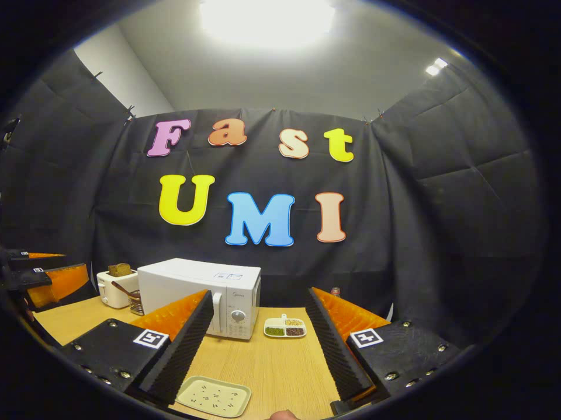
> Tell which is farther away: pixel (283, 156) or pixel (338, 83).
pixel (338, 83)
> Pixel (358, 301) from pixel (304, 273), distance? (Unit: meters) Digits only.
0.371
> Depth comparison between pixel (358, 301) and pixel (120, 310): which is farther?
pixel (358, 301)
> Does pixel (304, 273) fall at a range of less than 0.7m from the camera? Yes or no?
No.
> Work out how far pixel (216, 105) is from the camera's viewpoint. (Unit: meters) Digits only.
2.276
